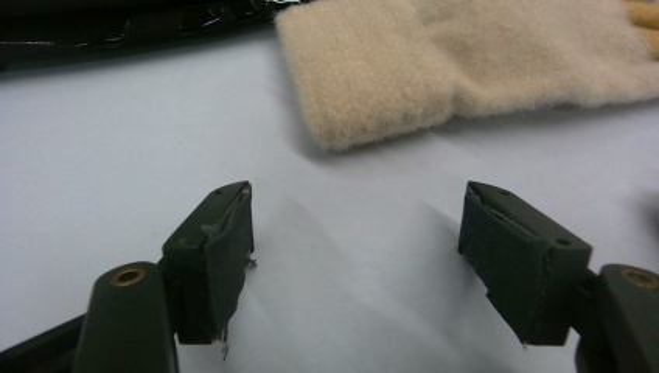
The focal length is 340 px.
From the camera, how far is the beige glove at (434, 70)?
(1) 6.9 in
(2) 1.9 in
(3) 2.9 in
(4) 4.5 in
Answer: 4
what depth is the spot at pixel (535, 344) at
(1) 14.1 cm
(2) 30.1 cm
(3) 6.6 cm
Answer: 3
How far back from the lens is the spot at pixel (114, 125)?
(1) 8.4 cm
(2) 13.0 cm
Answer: 2
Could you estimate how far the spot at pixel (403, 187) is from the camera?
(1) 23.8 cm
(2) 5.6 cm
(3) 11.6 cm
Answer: 3
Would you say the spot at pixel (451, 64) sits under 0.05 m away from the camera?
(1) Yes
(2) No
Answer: 2
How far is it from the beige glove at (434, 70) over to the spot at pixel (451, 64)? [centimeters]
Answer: 0.8 cm
